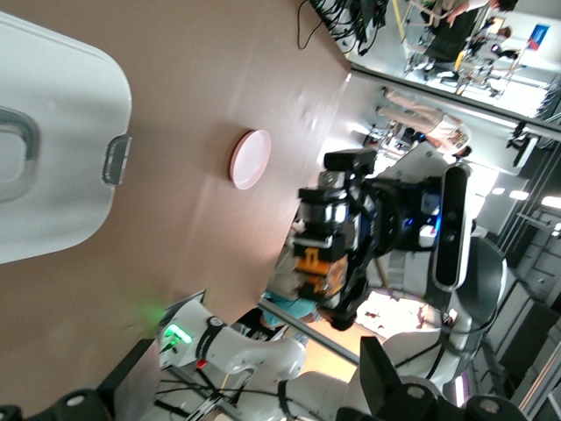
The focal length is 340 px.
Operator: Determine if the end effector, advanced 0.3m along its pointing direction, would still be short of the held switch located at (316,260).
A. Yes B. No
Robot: B
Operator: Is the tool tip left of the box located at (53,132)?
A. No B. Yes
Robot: A
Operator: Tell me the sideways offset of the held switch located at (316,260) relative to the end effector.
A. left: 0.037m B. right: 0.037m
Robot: B
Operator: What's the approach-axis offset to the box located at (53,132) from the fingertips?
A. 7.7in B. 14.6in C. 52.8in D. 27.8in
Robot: A
